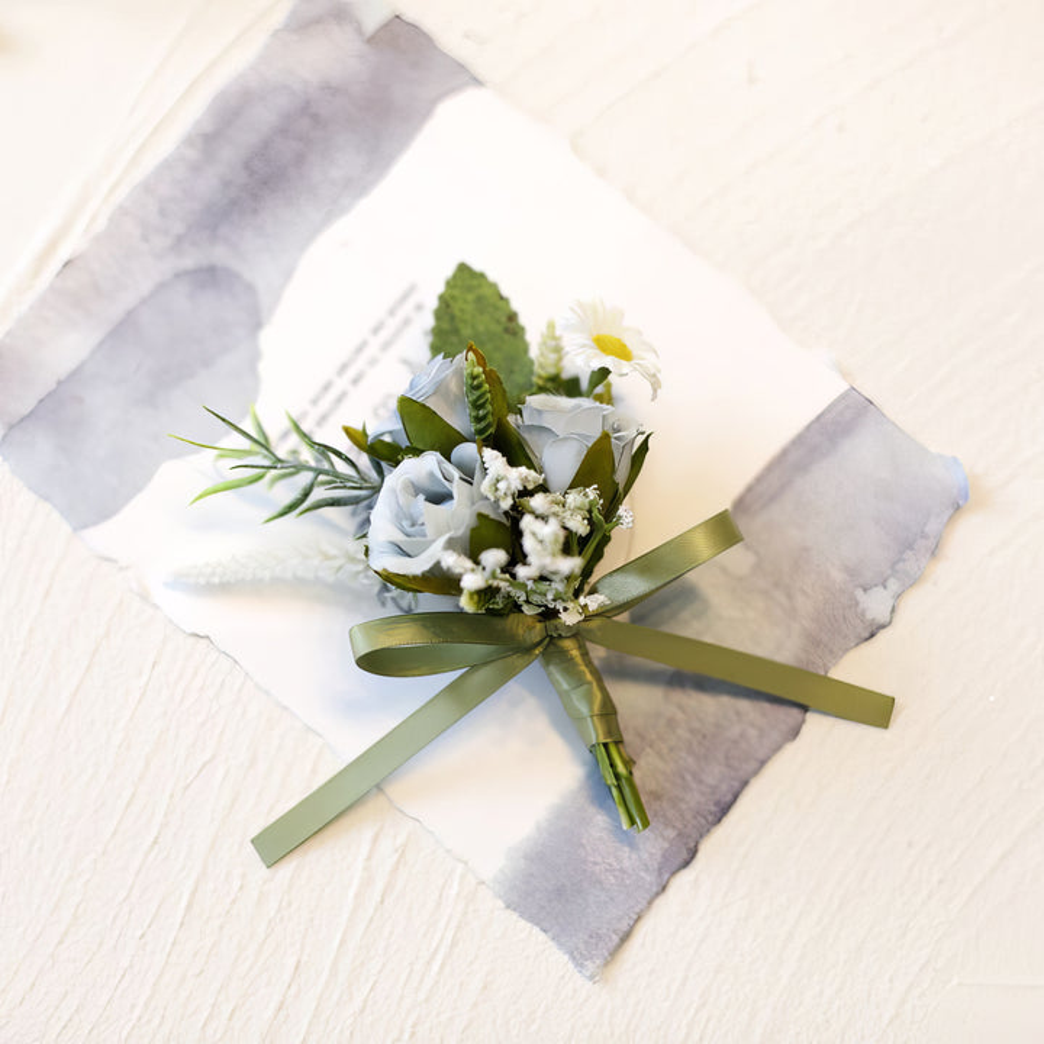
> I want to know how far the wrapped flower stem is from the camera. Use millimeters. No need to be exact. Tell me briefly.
Close to 303 millimeters.
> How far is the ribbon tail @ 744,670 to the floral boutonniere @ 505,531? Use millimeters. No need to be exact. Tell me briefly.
About 69 millimeters.
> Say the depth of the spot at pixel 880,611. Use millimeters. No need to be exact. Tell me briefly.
Estimated at 327 millimeters.
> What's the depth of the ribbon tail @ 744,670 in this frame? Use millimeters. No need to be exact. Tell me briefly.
That's 318 millimeters.
